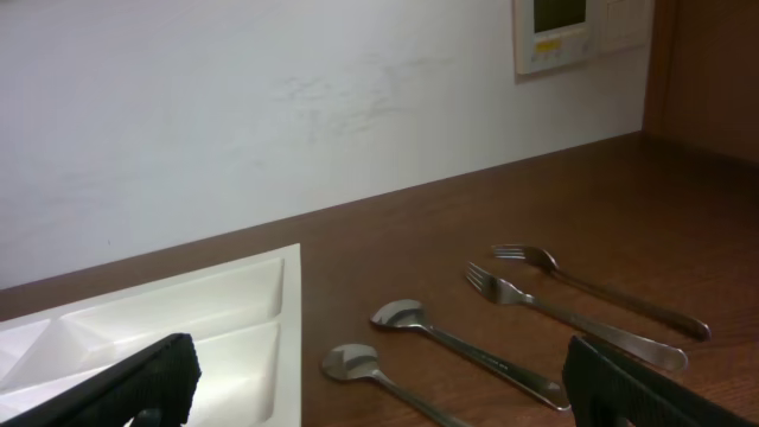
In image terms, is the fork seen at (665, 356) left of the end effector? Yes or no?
No
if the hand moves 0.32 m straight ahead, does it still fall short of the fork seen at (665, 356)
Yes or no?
No
